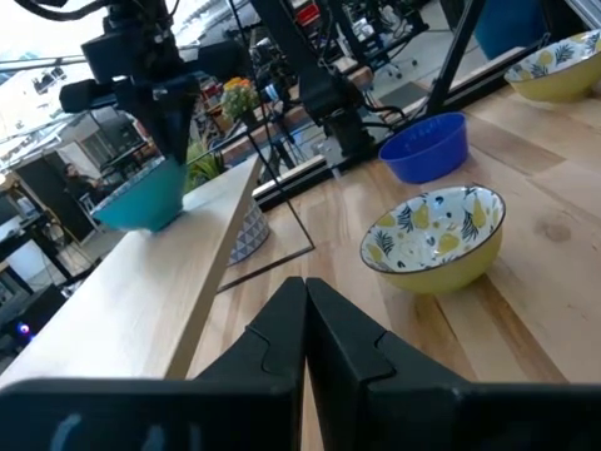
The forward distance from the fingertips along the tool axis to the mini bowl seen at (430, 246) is 0.257 meters.
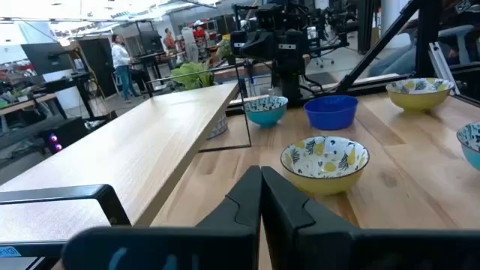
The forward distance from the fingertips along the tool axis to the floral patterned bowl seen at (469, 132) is 0.216 meters.
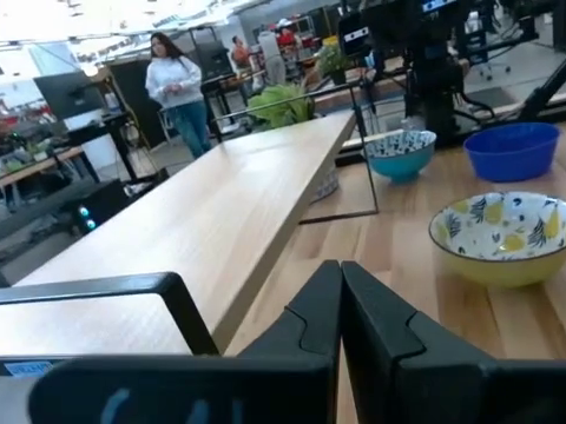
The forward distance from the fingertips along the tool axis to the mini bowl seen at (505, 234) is 0.244 meters.
